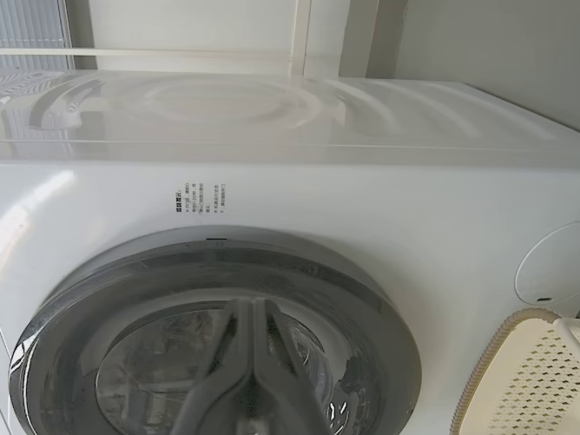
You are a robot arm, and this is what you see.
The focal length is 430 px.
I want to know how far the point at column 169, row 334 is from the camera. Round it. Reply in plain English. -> Seen from the camera, the point at column 169, row 334 lies at a depth of 46 cm.
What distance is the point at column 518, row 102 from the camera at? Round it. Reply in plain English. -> Along the camera's viewing axis, the point at column 518, row 102 is 66 cm out.
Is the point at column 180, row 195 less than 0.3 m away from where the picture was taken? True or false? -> False
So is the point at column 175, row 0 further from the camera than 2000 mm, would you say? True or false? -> False
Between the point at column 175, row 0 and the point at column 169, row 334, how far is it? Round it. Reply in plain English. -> In the real scene, the point at column 169, row 334 and the point at column 175, row 0 are separated by 93 cm, point to point.
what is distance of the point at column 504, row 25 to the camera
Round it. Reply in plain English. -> Relative to the camera, the point at column 504, row 25 sits at a depth of 70 cm.
